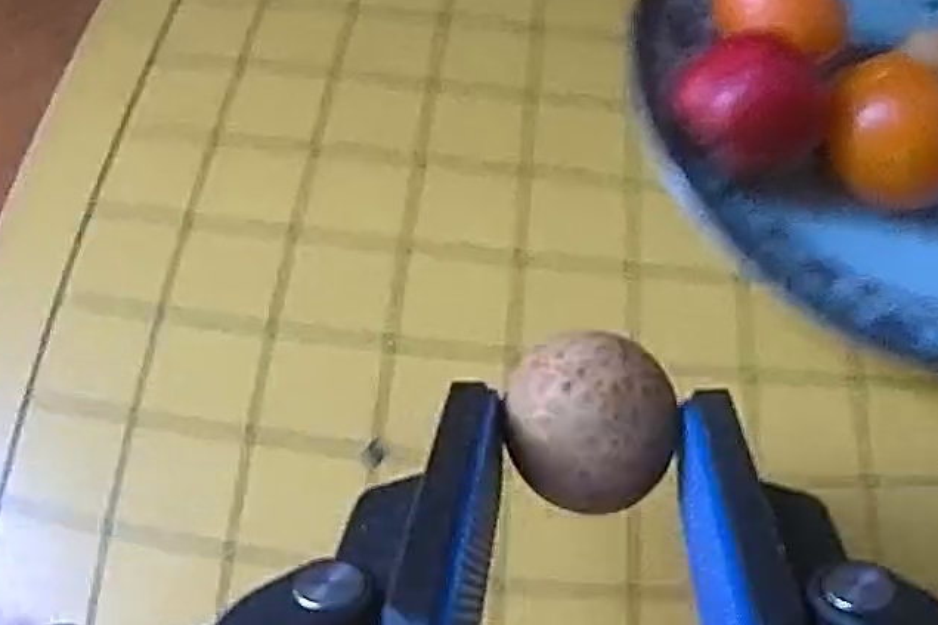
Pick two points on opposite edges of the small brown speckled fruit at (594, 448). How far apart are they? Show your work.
Actual size ≈ 2.4 cm
Edge pixels: (583, 331), (601, 514)
Size in the image = √((601 - 583)² + (514 - 331)²) = 184 px
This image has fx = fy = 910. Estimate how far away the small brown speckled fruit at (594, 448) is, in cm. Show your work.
Distance = focal length × actual size / size in the image = 910 × 2.4 / 184 = 11.9 cm
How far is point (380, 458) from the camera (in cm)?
15.4
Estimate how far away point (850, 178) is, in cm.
18.7
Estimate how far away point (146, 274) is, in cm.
16.8
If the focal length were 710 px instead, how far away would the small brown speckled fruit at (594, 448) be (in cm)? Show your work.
Distance = focal length × actual size / size in the image = 710 × 2.4 / 184 = 9.3 cm
